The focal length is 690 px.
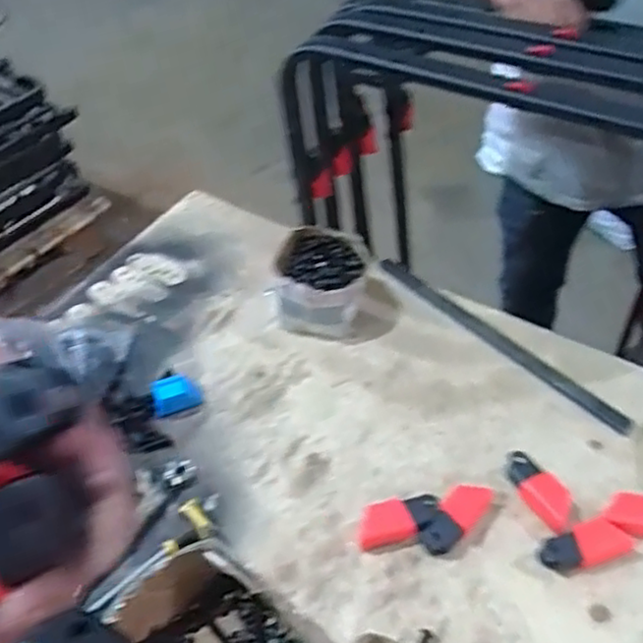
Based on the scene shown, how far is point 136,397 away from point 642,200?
0.852 meters

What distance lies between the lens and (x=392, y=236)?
1.206 metres

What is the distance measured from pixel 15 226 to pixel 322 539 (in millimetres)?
1848

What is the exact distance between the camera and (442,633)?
0.634m

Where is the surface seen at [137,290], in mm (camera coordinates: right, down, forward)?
(-255, -43, 960)

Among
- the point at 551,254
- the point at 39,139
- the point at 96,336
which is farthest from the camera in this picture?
the point at 39,139

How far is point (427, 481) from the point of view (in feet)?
2.444

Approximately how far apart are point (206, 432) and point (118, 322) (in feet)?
0.759

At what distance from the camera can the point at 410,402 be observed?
32.35 inches

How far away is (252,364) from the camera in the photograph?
0.860 m

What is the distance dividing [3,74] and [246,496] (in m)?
2.031

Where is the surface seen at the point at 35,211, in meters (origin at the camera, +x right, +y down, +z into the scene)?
(-0.907, -0.348, 2.207)

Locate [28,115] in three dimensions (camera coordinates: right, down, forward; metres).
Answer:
(-0.852, -0.598, 2.015)

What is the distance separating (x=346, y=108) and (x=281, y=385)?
435mm

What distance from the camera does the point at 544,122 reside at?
3.743 feet

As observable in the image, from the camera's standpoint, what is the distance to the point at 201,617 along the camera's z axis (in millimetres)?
638

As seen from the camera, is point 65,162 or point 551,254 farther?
point 65,162

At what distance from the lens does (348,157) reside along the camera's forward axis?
1060 mm

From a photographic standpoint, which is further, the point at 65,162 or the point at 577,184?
the point at 65,162

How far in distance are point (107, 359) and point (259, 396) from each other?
0.633 feet

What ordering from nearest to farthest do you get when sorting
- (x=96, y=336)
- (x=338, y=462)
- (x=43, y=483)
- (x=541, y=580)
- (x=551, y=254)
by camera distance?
(x=43, y=483) → (x=541, y=580) → (x=338, y=462) → (x=96, y=336) → (x=551, y=254)

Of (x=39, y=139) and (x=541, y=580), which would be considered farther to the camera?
(x=39, y=139)

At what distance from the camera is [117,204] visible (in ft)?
8.016
